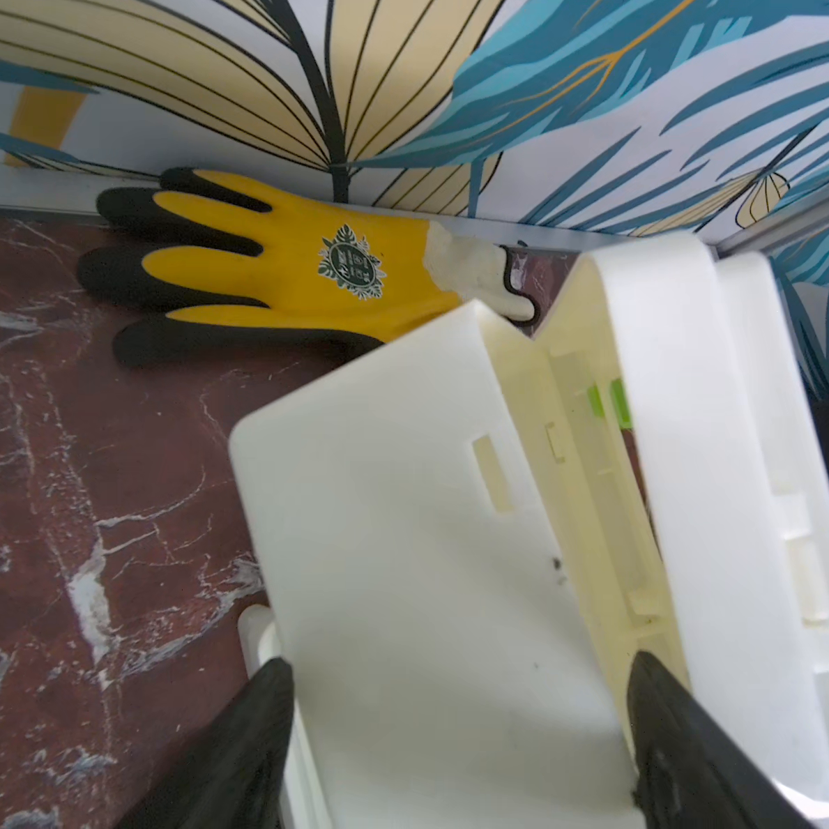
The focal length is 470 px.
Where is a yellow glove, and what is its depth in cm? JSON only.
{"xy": [269, 266], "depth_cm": 24.1}
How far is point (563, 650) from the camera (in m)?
0.085
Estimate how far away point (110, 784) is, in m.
0.184
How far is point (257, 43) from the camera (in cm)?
20.4
